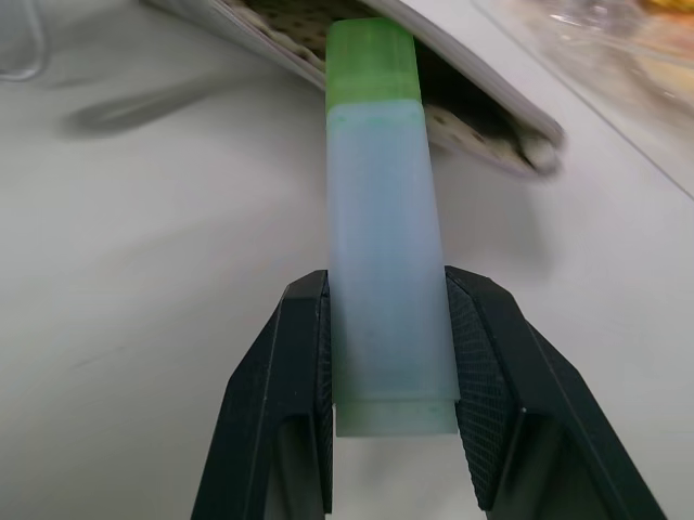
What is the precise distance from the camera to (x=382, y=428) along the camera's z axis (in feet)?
0.25

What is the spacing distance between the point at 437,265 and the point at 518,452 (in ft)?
0.12

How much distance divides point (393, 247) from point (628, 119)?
27.0 cm

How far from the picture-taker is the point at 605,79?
27.2cm

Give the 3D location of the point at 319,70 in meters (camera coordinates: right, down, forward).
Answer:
(-0.006, -0.054, 0.122)

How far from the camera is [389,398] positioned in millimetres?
77

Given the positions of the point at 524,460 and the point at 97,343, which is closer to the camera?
the point at 524,460

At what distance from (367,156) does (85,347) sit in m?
0.11

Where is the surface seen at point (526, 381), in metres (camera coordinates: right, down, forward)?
(0.026, 0.017, 0.060)

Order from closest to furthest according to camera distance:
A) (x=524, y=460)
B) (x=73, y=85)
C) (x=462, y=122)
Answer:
(x=524, y=460)
(x=462, y=122)
(x=73, y=85)

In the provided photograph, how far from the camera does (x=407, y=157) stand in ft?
0.31

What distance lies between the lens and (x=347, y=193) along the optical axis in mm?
92

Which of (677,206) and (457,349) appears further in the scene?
(677,206)

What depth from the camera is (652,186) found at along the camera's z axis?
0.24m

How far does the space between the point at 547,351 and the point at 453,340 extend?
1.8 centimetres

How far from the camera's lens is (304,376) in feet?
0.21

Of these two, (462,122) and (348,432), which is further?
(462,122)

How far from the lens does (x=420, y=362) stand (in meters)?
0.08

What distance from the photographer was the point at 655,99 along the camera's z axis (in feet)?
0.86

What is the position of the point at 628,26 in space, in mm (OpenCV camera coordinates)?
(179, -146, 263)

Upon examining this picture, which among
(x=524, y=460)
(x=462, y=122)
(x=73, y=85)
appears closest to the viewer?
(x=524, y=460)

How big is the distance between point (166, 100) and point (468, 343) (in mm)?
185

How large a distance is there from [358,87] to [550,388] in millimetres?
75
